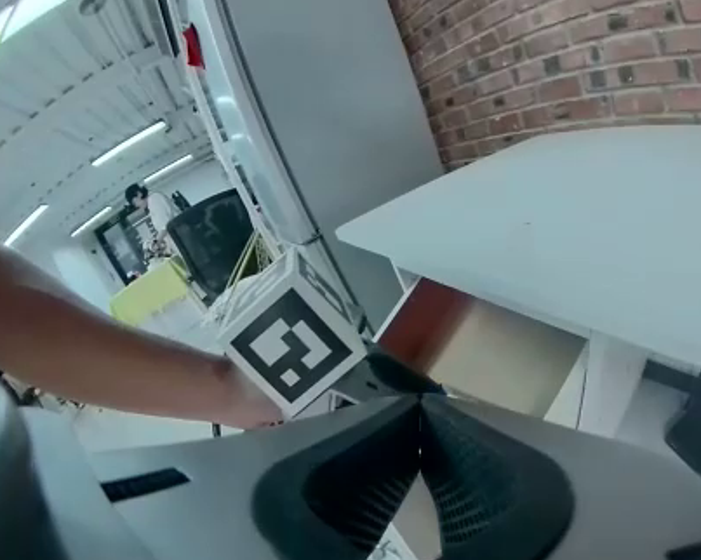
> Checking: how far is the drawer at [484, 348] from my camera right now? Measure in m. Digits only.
0.357
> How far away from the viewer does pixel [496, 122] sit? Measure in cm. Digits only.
63.4
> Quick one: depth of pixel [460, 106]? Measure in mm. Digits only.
717
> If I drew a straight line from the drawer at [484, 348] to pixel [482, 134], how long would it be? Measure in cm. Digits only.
70.7
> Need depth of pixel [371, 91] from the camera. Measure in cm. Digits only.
69.2
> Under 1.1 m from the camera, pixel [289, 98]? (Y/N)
Y
